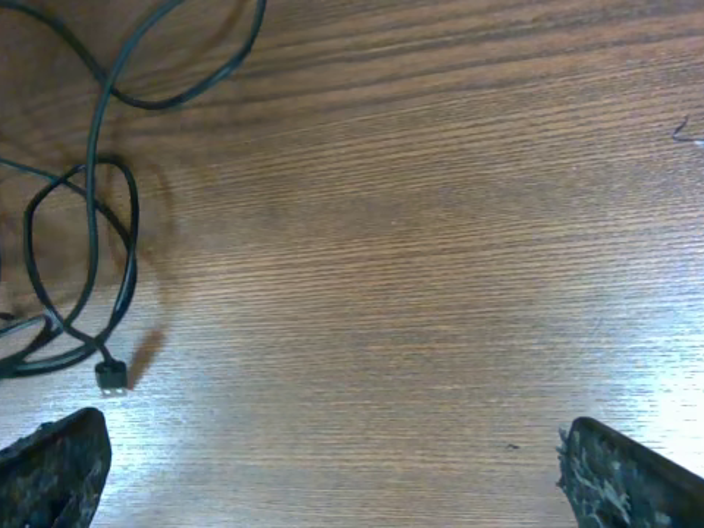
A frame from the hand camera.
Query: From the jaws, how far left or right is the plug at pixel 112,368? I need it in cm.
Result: Left 12.8 cm
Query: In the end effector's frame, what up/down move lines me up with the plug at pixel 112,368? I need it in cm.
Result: Down 9.2 cm
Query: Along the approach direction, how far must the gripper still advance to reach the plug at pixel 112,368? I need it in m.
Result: 0.142 m
